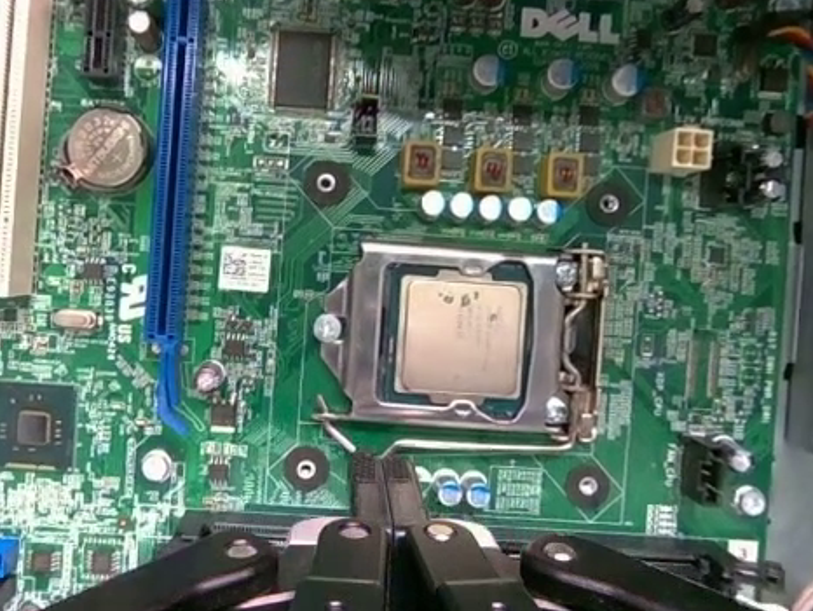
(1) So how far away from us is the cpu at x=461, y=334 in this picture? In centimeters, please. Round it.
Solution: 18 cm
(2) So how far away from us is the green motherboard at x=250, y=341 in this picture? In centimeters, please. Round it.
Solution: 18 cm
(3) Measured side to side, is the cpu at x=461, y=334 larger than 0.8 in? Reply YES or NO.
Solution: YES
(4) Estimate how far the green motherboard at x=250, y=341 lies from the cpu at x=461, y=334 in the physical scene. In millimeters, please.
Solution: 55 mm
